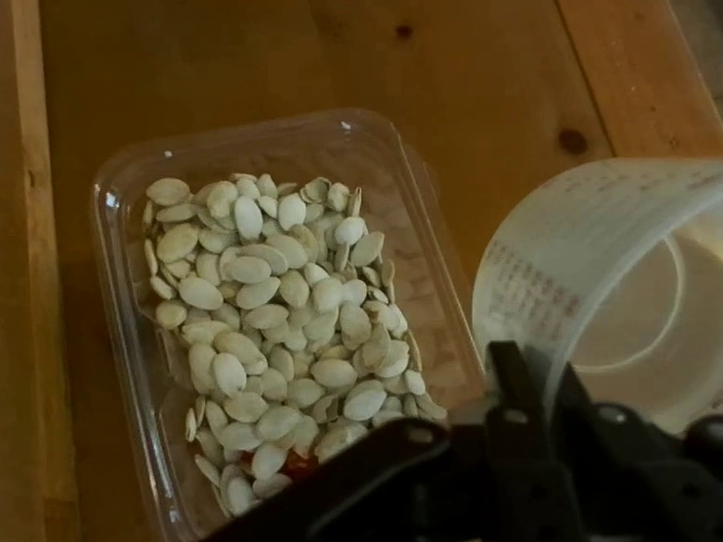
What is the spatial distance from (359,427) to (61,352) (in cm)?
14.7

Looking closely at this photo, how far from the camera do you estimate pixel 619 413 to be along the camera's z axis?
0.125 meters

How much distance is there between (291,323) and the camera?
305 millimetres

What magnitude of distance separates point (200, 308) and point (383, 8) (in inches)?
9.26

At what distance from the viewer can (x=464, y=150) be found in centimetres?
39.4

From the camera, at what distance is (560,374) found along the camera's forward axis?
137 mm

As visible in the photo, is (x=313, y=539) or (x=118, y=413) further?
(x=118, y=413)

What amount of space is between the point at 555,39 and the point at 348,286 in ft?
0.760

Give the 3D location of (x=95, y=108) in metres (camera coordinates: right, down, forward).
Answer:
(-0.145, -0.088, 0.387)

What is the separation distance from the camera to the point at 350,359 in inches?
12.19

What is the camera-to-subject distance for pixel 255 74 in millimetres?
405

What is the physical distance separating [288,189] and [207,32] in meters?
0.140

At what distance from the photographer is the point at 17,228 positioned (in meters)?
0.299

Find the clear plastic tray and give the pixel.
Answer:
[411, 240]

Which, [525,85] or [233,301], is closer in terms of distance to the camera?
[233,301]

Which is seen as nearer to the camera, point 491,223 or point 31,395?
point 31,395

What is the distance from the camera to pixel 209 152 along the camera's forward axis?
0.307m

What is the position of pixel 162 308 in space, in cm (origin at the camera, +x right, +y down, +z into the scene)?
(-8.6, 1.6, 30.2)
